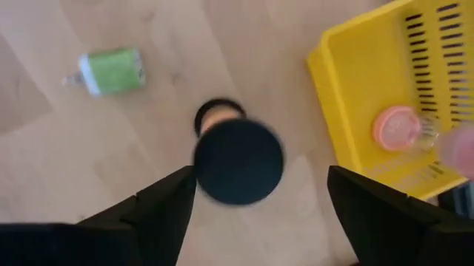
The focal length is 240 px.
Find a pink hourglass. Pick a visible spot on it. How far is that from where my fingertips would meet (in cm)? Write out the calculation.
Where the fingertips would meet: pixel (260, 175), depth ≈ 10.9 cm
Pink hourglass: pixel (401, 127), depth ≈ 20.7 cm
Ahead = object depth − fingertip depth = 20.7 − 10.9 = 9.8 cm
Right of the fingertips ≈ 13.2 cm
Down from the fingertips ≈ -2.5 cm
Straight-line distance = √(ahead² + right² + down²) = √(9.8² + 13.2² + (-2.5)²) = 16.6 cm
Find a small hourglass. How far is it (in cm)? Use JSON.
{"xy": [238, 160], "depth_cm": 10.0}
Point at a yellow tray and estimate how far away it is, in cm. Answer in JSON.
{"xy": [371, 81], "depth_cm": 20.5}
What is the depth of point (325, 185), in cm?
22.6
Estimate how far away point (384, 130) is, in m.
0.206
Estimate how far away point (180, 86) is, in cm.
18.3
